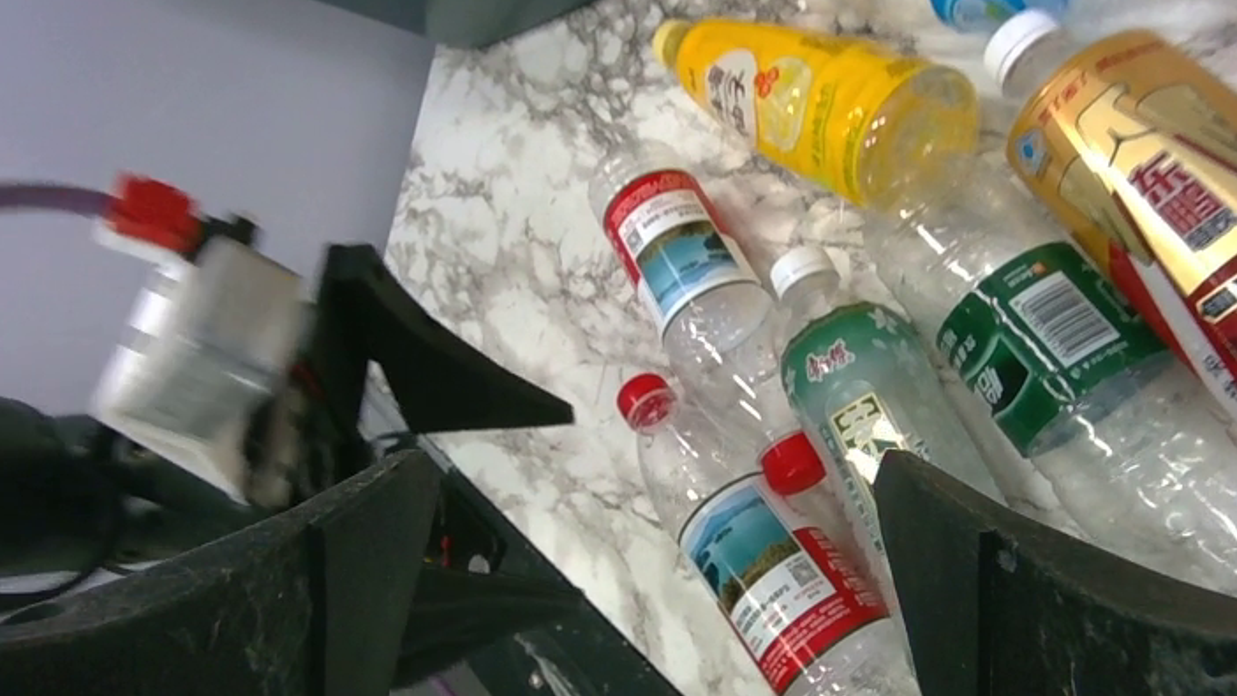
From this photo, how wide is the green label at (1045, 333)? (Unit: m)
0.058 m.
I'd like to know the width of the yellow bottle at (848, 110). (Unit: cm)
6.0 cm.
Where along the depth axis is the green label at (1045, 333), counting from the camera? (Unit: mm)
264 mm.
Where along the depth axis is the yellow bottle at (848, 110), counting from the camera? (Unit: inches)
12.5 in.
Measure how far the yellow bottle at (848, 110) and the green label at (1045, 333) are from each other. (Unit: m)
0.124 m.
